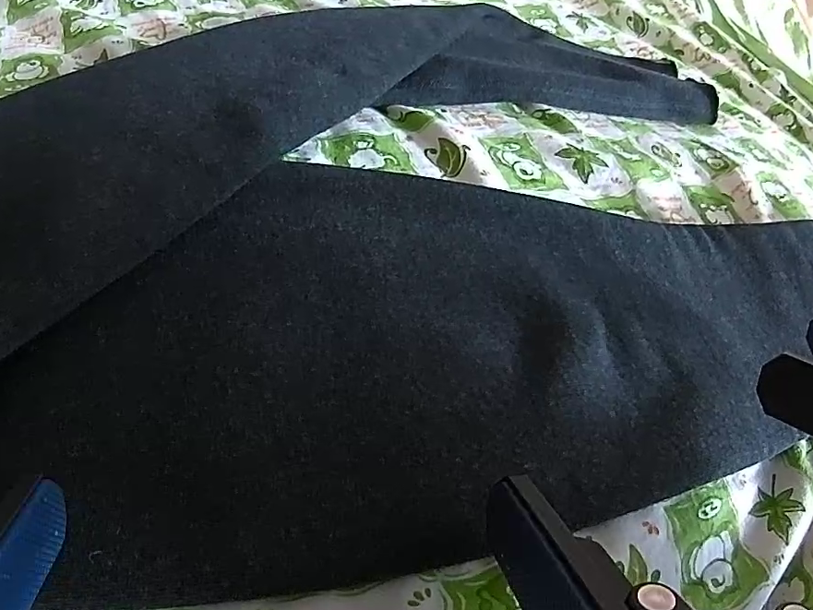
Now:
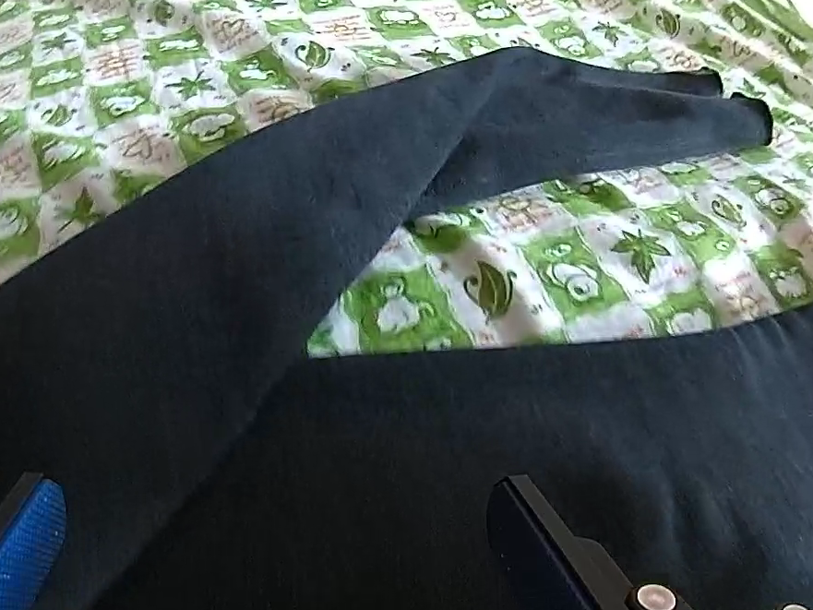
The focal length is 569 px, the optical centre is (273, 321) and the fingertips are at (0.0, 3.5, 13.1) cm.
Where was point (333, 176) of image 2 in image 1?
[324, 52]
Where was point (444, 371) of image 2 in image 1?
[404, 190]
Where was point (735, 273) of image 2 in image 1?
[667, 195]
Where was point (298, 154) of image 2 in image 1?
[295, 35]
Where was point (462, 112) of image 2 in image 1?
[440, 37]
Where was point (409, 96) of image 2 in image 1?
[396, 17]
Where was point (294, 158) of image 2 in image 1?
[291, 36]
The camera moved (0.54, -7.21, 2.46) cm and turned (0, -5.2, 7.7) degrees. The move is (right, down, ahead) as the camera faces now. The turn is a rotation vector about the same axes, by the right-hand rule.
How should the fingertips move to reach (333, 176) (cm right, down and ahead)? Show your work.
Match in image 1: (324, 52)
Lens distortion: too large to triangulate
Estimated depth ≈ 21.7 cm
Right of the camera ≈ 2.4 cm
Down from the camera ≈ -5.7 cm
From the fingertips = (right, down, depth) - fingertips = (2.4, -5.7, 21.7) - (0.0, 3.5, 13.1) = (2.4, -9.2, 8.6) cm
Would closing now pinch that exact spot? no
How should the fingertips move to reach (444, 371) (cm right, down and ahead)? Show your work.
Match in image 1: (404, 190)
Lens distortion: small
With the camera's turn undone = (404, 190) rotated by (0, 5.2, -7.7) degrees = (440, 167)
Disparity in y = 167 - 371 = -204 px
Pixels from centre = 167 - 321 = -154 px
Depth = (focal length · move down - pixels from centre · move ahead) / disparity = (569 · (-7.21) - (-154) · 2.46) / (-204) = (-4102.49 - (-378.84)) / (-204) = -3723.65 / (-204) = 18.3 cm
Right of the camera ≈ 5.7 cm
Down from the camera ≈ 1.7 cm
From the fingertips = (right, down, depth) - fingertips = (5.7, 1.7, 18.3) - (0.0, 3.5, 13.1) = (5.7, -1.8, 5.2) cm
Would closing now pinch that exact spot? no
